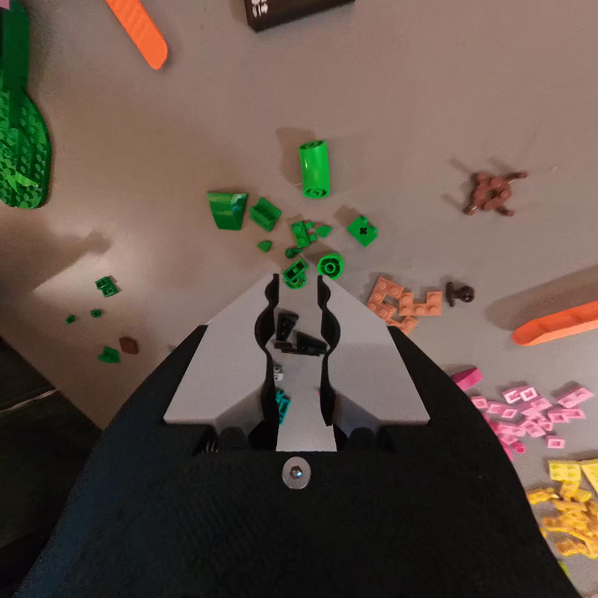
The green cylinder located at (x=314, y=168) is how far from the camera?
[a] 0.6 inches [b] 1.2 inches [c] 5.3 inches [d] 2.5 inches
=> [c]
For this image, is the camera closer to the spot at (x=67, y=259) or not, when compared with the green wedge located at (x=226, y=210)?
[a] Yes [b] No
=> [b]
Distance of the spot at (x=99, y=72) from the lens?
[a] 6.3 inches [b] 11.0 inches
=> [a]
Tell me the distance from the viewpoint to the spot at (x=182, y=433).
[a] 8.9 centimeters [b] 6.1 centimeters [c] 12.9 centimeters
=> [b]
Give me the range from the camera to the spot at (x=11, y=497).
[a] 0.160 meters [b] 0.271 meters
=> [b]
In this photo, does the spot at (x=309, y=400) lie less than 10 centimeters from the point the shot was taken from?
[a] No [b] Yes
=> [a]
